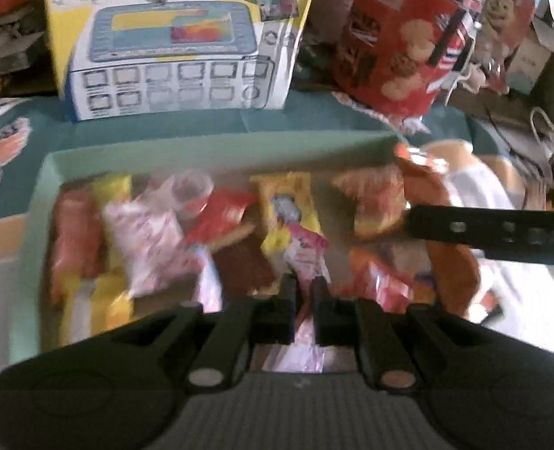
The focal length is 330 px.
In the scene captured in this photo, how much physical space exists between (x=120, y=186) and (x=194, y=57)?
18.5 centimetres

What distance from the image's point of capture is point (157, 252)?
24.9cm

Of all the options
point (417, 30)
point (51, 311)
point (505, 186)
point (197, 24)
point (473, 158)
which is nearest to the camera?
point (51, 311)

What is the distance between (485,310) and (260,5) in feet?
1.279

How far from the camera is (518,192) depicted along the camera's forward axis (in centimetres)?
47.0

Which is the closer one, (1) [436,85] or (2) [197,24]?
(2) [197,24]

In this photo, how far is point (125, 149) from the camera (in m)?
0.281

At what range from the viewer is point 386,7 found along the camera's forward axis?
13.89 inches

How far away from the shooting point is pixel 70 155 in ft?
0.870

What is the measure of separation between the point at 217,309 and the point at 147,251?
2.82 inches

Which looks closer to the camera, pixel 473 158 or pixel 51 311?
pixel 51 311

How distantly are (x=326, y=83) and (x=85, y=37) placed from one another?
0.371 meters

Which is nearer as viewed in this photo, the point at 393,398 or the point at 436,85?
the point at 393,398

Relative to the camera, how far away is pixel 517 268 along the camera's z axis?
0.336 metres

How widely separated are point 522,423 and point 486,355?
0.023 meters

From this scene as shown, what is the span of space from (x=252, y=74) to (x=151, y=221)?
0.239 meters

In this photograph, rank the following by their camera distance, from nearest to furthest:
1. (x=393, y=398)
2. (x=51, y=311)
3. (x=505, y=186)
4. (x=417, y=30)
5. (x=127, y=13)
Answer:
1. (x=393, y=398)
2. (x=51, y=311)
3. (x=127, y=13)
4. (x=417, y=30)
5. (x=505, y=186)

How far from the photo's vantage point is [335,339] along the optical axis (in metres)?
0.095

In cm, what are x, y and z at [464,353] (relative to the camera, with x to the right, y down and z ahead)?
(4.2, 3.1, 6.2)

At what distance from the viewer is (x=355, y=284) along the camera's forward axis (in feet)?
0.809

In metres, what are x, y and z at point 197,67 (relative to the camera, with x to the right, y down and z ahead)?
(-0.101, -0.192, 0.360)

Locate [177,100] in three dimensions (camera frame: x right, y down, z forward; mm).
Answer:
(-134, -161, 395)

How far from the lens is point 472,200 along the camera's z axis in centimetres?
39.4
